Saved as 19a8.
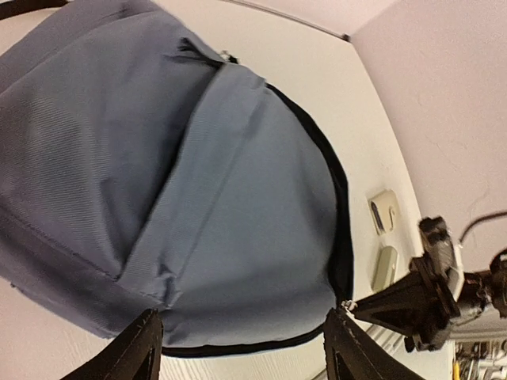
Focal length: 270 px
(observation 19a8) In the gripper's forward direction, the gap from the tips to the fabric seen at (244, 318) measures 7.4 centimeters.
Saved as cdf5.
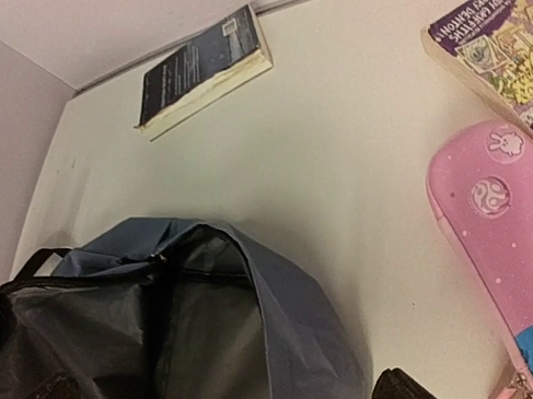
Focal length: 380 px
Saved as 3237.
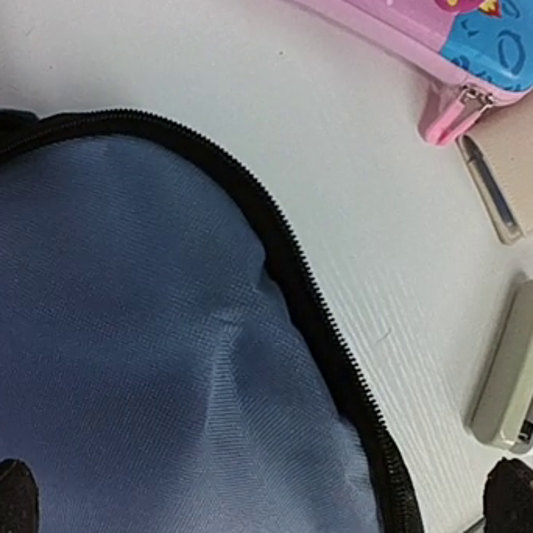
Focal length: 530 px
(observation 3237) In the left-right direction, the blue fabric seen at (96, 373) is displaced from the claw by 5.0 centimeters left.
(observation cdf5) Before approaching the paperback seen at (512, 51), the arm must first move 24.9 centimeters right and 9.8 centimeters up.
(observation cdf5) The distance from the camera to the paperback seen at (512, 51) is 25.1 centimeters.
